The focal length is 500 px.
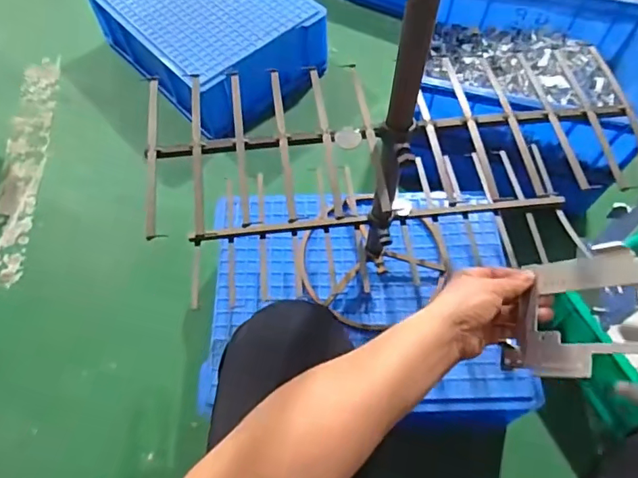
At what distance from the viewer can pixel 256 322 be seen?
18.89 inches

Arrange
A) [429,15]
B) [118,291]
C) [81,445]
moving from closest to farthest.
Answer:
[429,15], [81,445], [118,291]

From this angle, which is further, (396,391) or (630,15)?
(630,15)

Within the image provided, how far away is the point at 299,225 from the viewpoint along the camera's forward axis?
64.1cm

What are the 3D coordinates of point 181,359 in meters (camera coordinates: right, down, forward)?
(-0.231, 0.202, 0.855)

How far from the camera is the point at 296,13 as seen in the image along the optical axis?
991 millimetres

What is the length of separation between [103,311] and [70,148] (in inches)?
15.10

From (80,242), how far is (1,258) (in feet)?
0.485

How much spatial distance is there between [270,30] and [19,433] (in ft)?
2.763

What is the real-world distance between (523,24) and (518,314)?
656 mm

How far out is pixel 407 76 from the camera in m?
0.425

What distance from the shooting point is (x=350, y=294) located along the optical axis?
2.433 ft

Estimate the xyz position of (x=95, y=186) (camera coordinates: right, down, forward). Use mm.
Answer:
(-456, -108, 1020)

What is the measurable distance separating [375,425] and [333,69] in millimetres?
1023

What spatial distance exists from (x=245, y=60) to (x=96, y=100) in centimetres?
36.8

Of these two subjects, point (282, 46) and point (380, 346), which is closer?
point (380, 346)

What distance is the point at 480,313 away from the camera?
450 millimetres

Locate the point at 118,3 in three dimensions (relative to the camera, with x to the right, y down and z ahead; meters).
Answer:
(-0.418, -0.491, 1.024)

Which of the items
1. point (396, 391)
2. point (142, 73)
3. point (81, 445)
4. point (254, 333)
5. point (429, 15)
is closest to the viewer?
point (429, 15)

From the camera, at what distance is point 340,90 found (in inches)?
50.31

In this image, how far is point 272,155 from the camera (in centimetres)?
100.4

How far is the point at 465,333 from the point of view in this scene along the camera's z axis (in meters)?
0.447
